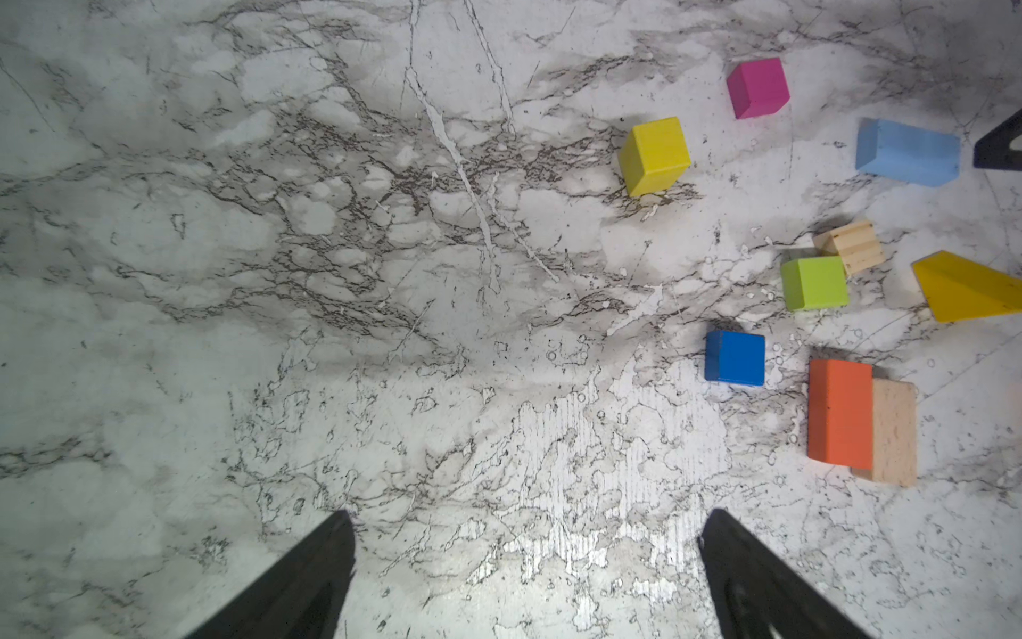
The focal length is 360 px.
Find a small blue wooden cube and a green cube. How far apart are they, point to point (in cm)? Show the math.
Small blue wooden cube: at (736, 351), depth ≈ 22.1 cm
Green cube: at (814, 280), depth ≈ 22.9 cm
Offset across the image ≈ 6.9 cm
Depth offset = 22.9 − 22.1 = 0.8 cm
Straight-line distance = √(offset across the image² + depth offset²) = √(6.9² + 0.8²) = 6.9 cm
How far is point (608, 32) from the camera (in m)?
0.257
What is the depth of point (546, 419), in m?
0.224
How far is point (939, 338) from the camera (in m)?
0.246
